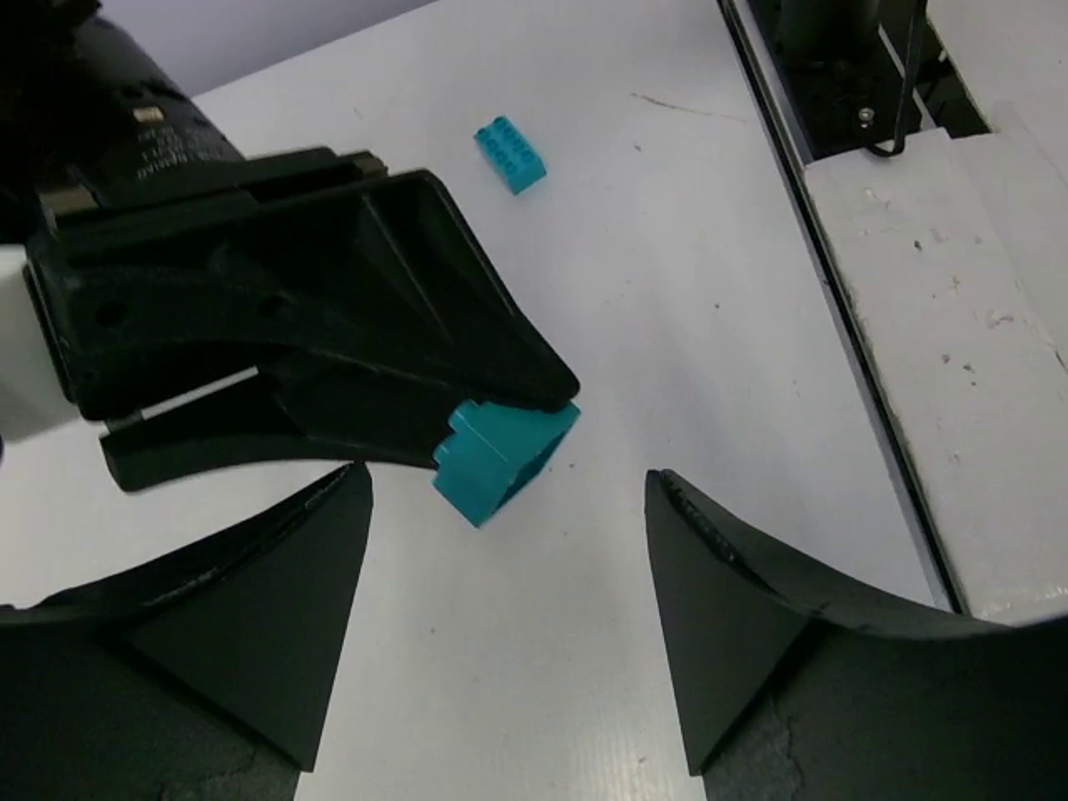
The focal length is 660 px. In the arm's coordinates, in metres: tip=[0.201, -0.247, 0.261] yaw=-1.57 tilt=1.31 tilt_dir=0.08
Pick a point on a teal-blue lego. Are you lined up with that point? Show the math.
Teal-blue lego: pixel (498, 446)
Where the gripper would land if lowered vertically: (661, 607)
Error right in the picture ≈ -0.007 m
Error up in the picture ≈ 0.014 m
Picture right, in the arm's axes = (cos(yaw), sin(yaw)) = (cos(-1.57), sin(-1.57)) = (0.001, -1.000)
Picture up, in the arm's axes = (-sin(yaw), cos(yaw)) = (1.000, 0.001)
Move = error right · picture right + error up · picture up = -0.007 · (0.001, -1.000) + 0.014 · (1.000, 0.001) = (0.014, 0.007) m
Goal = tip + move = (0.201, -0.247) + (0.014, 0.007) = (0.215, -0.240) m
Distance to move = √(0.014² + 0.007²) = 0.016 m
Lined up (within 0.02 m)? 0.016 < 0.02, so yes
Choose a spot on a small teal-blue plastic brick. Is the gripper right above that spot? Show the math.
Small teal-blue plastic brick: pixel (518, 162)
Where the gripper would land if lowered vertically: (661, 607)
Error right in the picture ≈ -0.085 m
Error up in the picture ≈ 0.333 m
Picture right, in the arm's axes = (cos(yaw), sin(yaw)) = (cos(-1.57), sin(-1.57)) = (0.001, -1.000)
Picture up, in the arm's axes = (-sin(yaw), cos(yaw)) = (1.000, 0.001)
Move = error right · picture right + error up · picture up = -0.085 · (0.001, -1.000) + 0.333 · (1.000, 0.001) = (0.333, 0.085) m
Goal = tip + move = (0.201, -0.247) + (0.333, 0.085) = (0.534, -0.162) m
Distance to move = √(0.333² + 0.085²) = 0.344 m
Lined up (within 0.02 m)? 0.344 ≥ 0.02, so no
